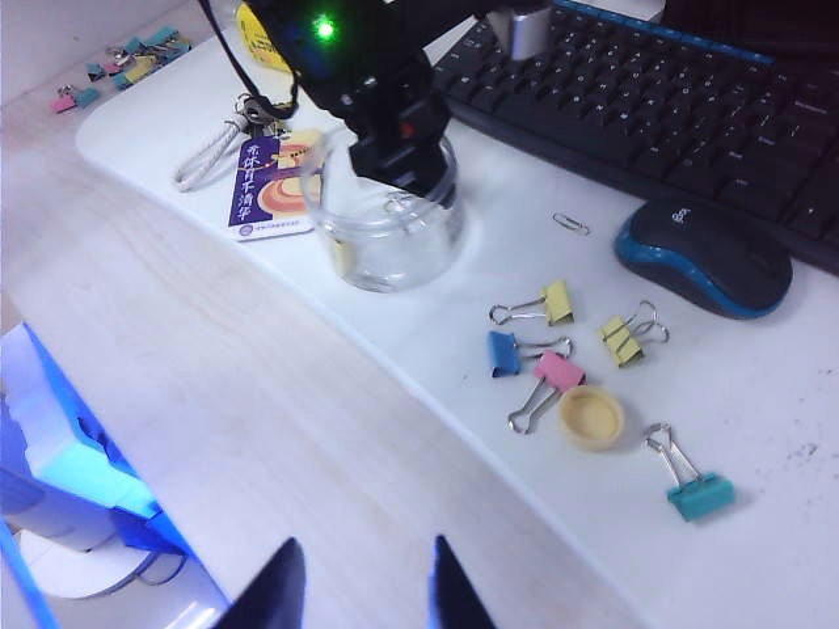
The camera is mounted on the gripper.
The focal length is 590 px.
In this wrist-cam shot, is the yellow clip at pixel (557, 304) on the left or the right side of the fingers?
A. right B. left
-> A
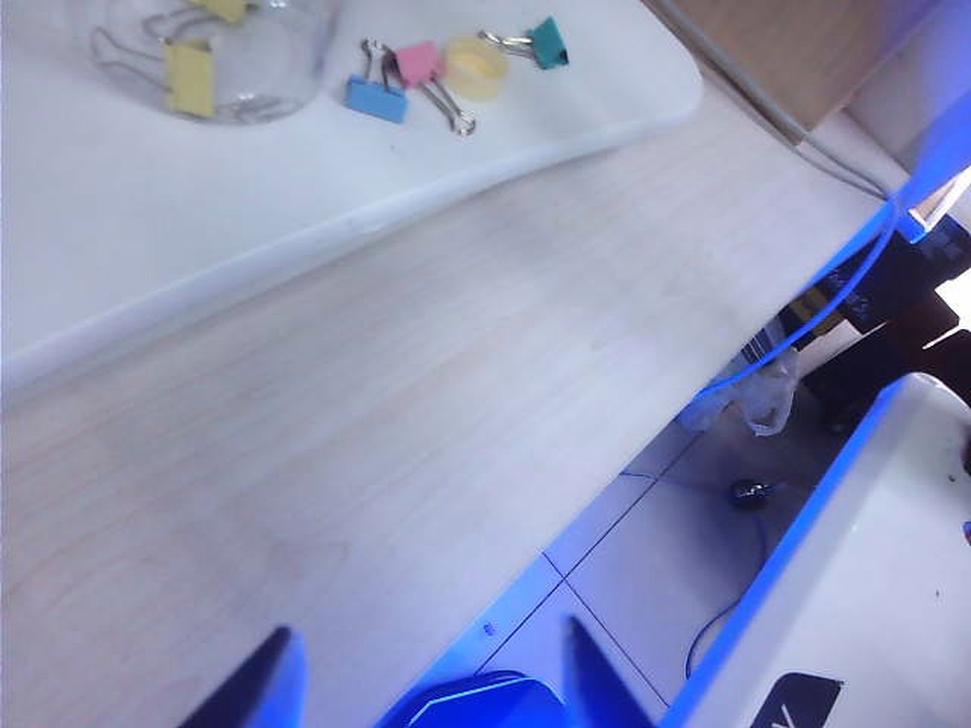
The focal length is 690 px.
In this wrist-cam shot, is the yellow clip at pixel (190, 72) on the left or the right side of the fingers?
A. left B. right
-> A
